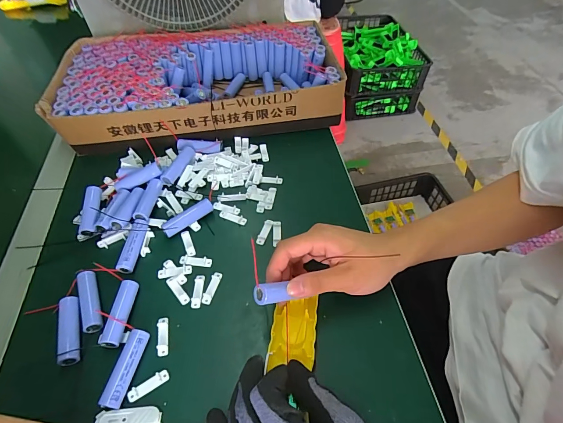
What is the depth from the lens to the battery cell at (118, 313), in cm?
33.2
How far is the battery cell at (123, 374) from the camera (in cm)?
30.1
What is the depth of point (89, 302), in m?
0.336
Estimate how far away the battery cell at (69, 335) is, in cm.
32.3
